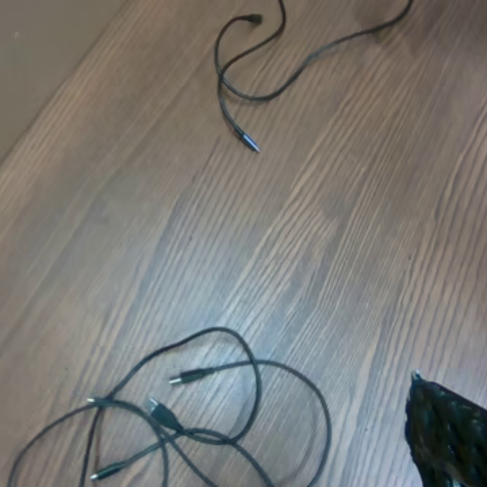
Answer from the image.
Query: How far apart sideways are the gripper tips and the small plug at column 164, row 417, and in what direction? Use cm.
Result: 3.9 centimetres to the left
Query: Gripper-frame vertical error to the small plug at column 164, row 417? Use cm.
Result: 30.9 centimetres down
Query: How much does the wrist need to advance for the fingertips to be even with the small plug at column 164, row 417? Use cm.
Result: 27.7 centimetres
